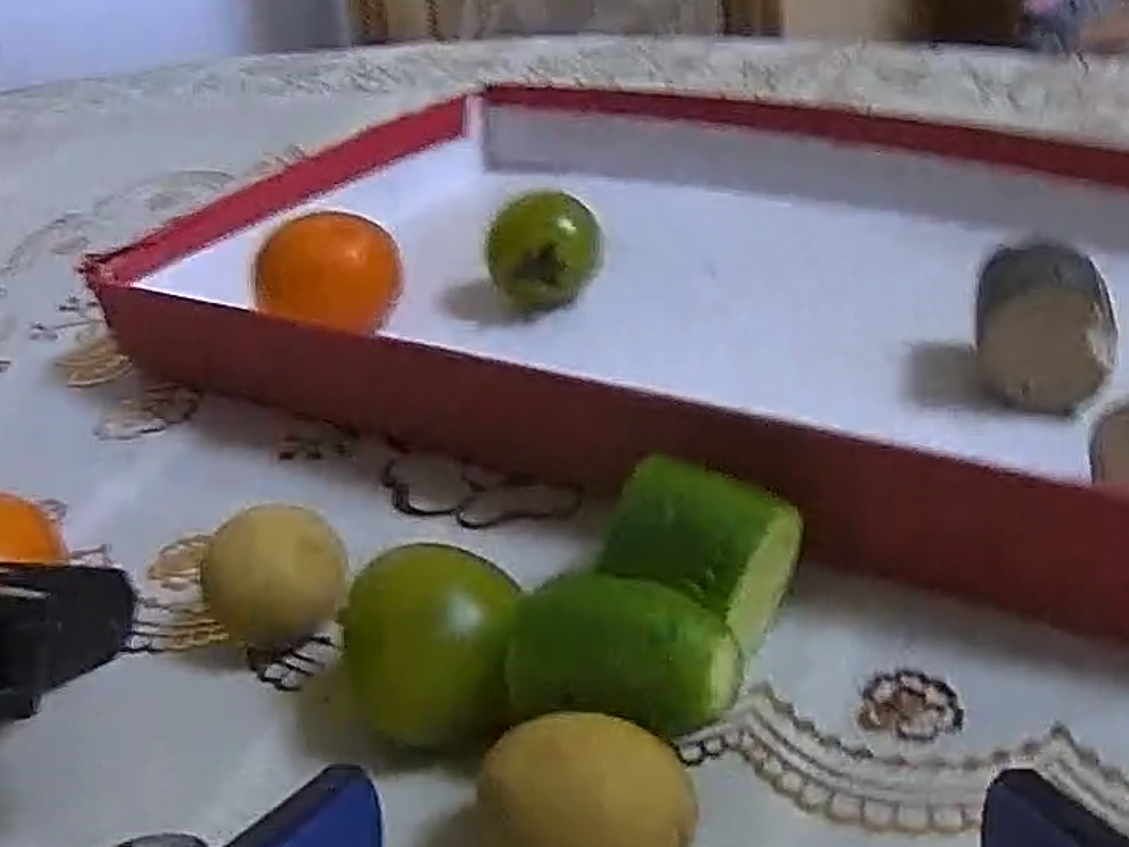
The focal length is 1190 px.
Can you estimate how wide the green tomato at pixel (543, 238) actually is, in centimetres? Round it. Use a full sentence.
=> The green tomato at pixel (543, 238) is approximately 3 centimetres in width.
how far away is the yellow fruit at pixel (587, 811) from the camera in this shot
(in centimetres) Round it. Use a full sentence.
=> In camera coordinates, the yellow fruit at pixel (587, 811) has a depth of 16 centimetres.
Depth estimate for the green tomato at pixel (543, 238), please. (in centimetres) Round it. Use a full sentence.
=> The distance between the lens and the green tomato at pixel (543, 238) is 32 centimetres.
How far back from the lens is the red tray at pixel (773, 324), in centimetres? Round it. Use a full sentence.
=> Looking through the camera, the red tray at pixel (773, 324) is about 32 centimetres away.
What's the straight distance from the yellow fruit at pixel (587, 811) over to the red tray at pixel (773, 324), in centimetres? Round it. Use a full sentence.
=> A straight line from the yellow fruit at pixel (587, 811) to the red tray at pixel (773, 324) would be 19 centimetres long.
